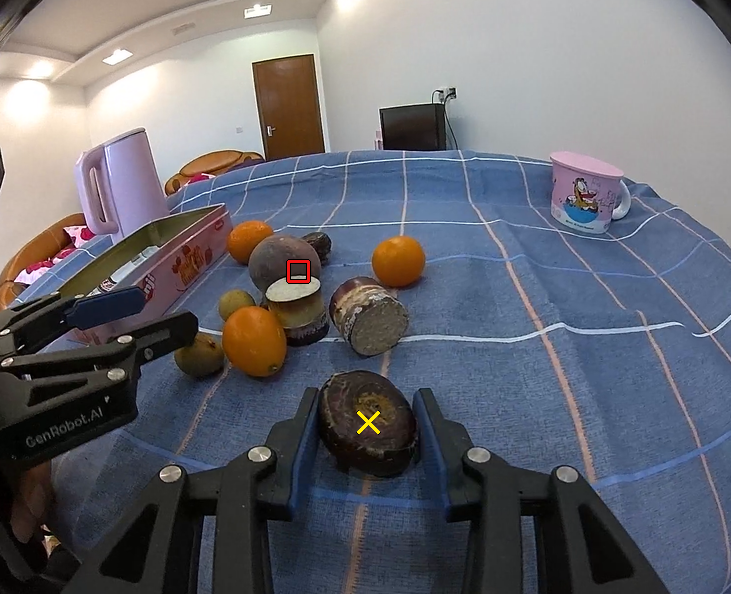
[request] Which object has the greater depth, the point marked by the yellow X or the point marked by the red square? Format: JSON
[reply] {"value": "point marked by the red square"}
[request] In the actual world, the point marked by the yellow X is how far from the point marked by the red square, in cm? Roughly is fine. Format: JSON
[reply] {"value_cm": 12}
